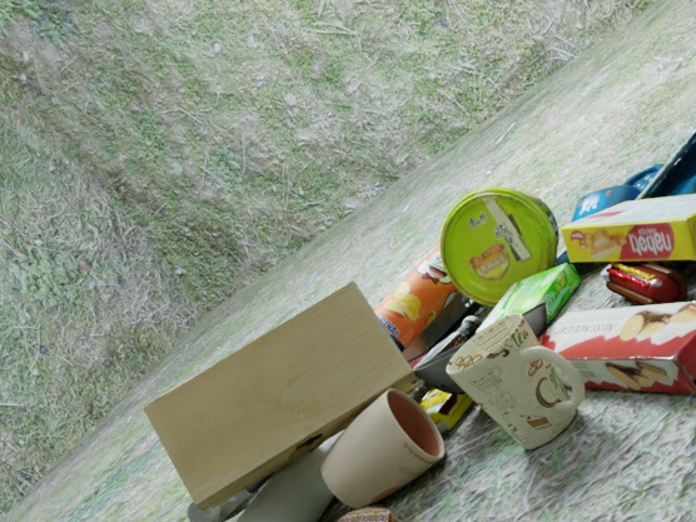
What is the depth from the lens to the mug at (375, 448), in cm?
113.9
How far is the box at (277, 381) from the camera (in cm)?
117.3
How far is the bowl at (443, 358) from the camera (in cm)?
115.1
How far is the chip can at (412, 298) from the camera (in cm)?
146.4
